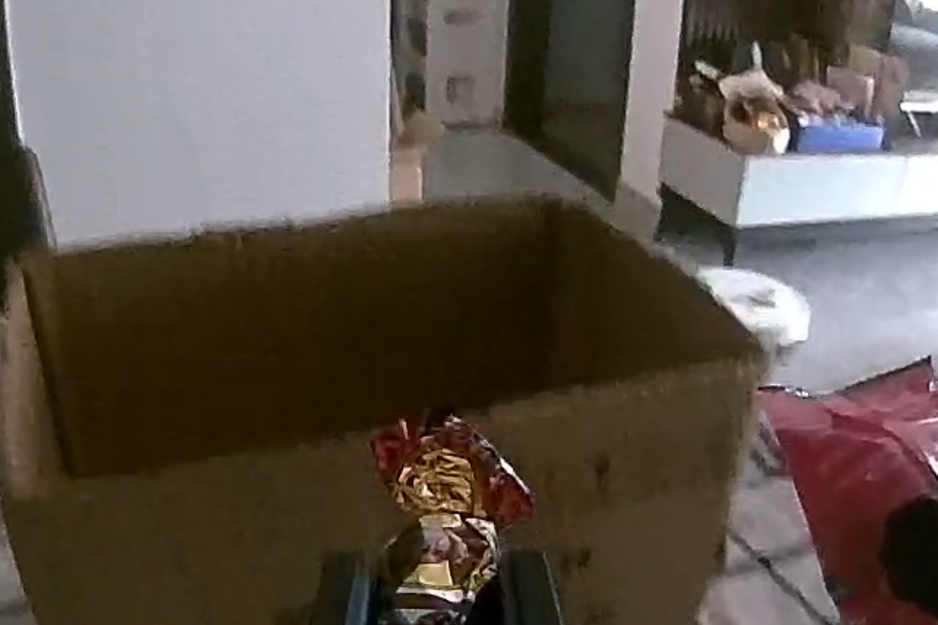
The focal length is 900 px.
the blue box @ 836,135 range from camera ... 219.4cm
